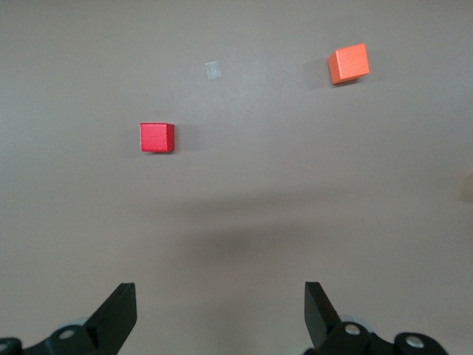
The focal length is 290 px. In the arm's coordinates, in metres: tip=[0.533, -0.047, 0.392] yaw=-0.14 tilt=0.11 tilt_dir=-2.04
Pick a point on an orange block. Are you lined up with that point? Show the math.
Orange block: pixel (349, 64)
Where the gripper would land: (240, 175)
Offset right in the image ≈ 0.185 m
Offset up in the image ≈ 0.191 m
Image right, in the arm's axes = (cos(yaw), sin(yaw)) = (cos(-0.14), sin(-0.14)) = (0.990, -0.140)
Image up, in the arm's axes = (-sin(yaw), cos(yaw)) = (0.140, 0.990)
Move = offset right · image right + offset up · image up = 0.185 · (0.990, -0.140) + 0.191 · (0.140, 0.990) = (0.210, 0.163) m
Target = tip + move = (0.533, -0.047) + (0.210, 0.163) = (0.743, 0.116) m
Distance to move = √(0.210² + 0.163²) = 0.266 m
Lined up (within 0.02 m)? 0.266 ≥ 0.02, so no
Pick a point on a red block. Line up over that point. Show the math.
Red block: pixel (157, 134)
Where the gripper would land: (240, 175)
Offset right in the image ≈ -0.143 m
Offset up in the image ≈ 0.080 m
Image right, in the arm's axes = (cos(yaw), sin(yaw)) = (cos(-0.14), sin(-0.14)) = (0.990, -0.140)
Image up, in the arm's axes = (-sin(yaw), cos(yaw)) = (0.140, 0.990)
Move = offset right · image right + offset up · image up = -0.143 · (0.990, -0.140) + 0.080 · (0.140, 0.990) = (-0.130, 0.099) m
Target = tip + move = (0.533, -0.047) + (-0.130, 0.099) = (0.403, 0.052) m
Distance to move = √((-0.130)² + 0.099²) = 0.163 m
Already lined up (within 0.02 m)? 0.163 ≥ 0.02, so no
